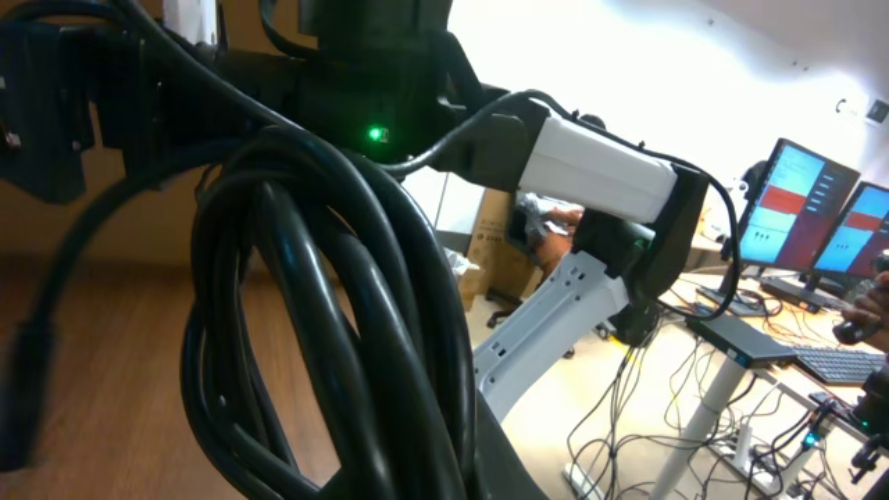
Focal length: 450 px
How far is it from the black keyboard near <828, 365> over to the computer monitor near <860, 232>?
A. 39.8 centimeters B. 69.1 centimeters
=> B
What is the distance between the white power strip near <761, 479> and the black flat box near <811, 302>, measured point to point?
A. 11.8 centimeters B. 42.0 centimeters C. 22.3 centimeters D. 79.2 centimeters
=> D
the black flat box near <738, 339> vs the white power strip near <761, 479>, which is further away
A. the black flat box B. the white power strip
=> B
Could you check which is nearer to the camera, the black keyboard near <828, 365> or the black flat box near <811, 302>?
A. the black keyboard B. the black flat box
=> A
